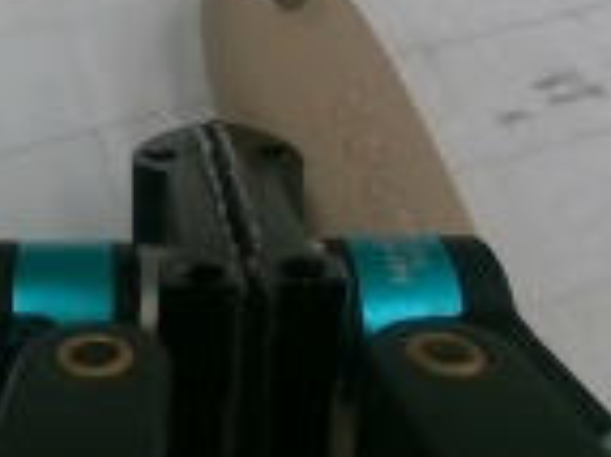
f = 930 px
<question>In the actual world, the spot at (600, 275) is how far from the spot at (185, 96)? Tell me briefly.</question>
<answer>Straight line: 6 cm.</answer>
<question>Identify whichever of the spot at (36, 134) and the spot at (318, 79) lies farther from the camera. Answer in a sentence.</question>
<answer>The spot at (36, 134) is deeper.</answer>
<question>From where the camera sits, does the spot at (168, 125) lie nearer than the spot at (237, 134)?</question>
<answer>nope</answer>
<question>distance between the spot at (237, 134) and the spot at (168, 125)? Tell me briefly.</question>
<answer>Estimated: 3 cm.</answer>
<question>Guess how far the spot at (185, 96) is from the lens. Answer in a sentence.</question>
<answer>It's 13 cm away.</answer>
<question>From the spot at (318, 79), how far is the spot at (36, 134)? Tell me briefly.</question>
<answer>Just about 4 cm.</answer>
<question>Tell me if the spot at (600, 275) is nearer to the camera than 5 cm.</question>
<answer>nope</answer>
